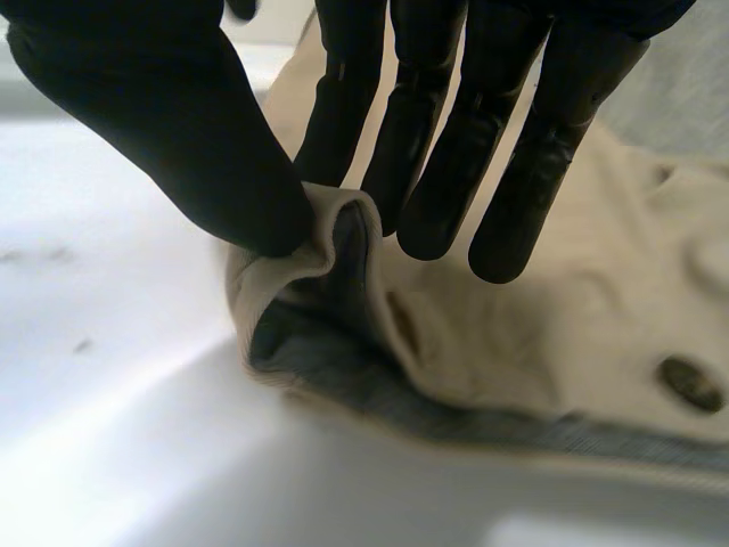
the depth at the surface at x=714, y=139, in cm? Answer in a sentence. Measured from the camera, the surface at x=714, y=139 is 54.8 cm away.
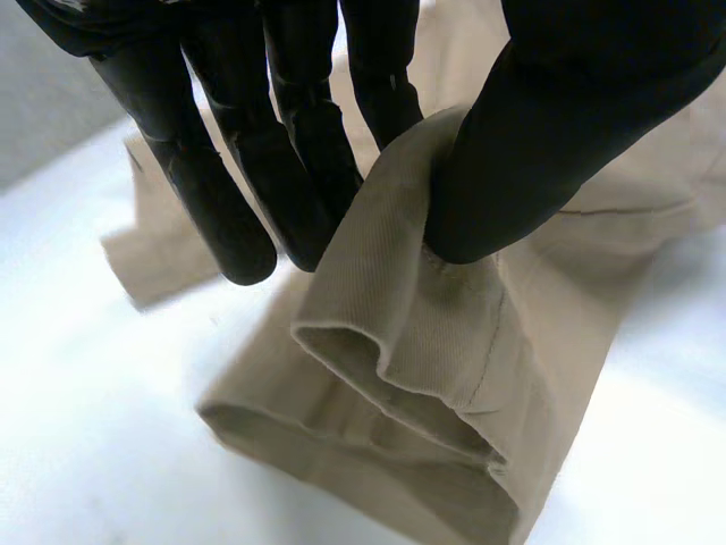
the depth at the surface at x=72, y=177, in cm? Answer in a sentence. Measured from the camera, the surface at x=72, y=177 is 55.1 cm away.
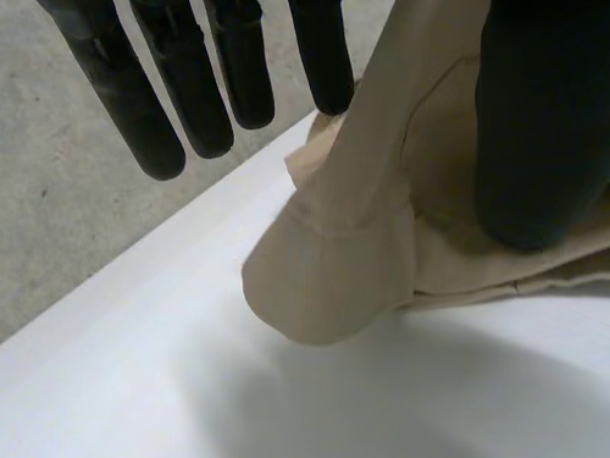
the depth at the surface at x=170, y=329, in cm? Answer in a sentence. Measured from the camera, the surface at x=170, y=329 is 29.4 cm away.
